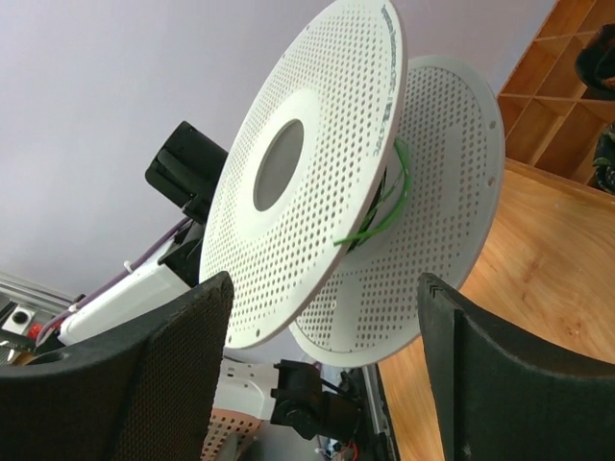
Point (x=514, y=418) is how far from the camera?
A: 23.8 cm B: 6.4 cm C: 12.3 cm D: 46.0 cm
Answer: B
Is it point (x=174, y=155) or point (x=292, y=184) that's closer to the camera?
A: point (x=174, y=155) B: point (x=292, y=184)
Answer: B
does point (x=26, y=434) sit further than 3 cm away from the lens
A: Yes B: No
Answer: A
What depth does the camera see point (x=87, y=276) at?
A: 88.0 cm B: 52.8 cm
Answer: A
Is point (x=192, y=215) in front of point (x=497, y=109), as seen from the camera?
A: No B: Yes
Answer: A
